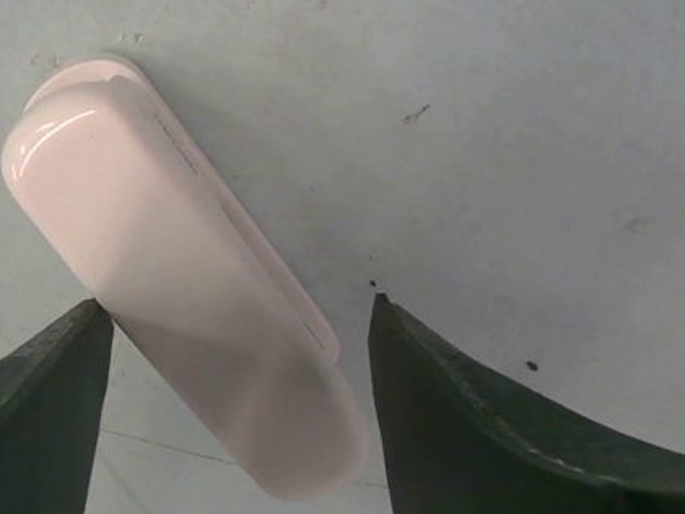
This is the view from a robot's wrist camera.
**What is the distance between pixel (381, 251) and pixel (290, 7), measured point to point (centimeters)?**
6.9 cm.

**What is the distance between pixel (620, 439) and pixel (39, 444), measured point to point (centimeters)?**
7.1 cm.

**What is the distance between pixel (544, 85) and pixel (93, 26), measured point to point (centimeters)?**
10.8 cm.

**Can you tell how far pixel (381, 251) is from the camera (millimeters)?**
191 mm.

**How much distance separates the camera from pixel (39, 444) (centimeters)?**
9.0 cm.

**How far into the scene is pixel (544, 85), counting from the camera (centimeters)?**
17.8 cm.

